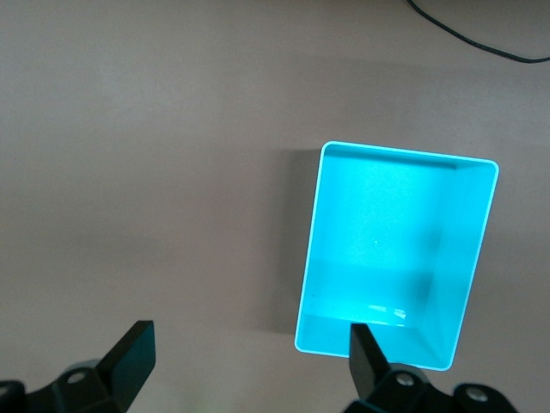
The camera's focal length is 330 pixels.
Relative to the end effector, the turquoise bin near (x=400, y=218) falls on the right.
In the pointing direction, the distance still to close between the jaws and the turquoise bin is 14.7 in.
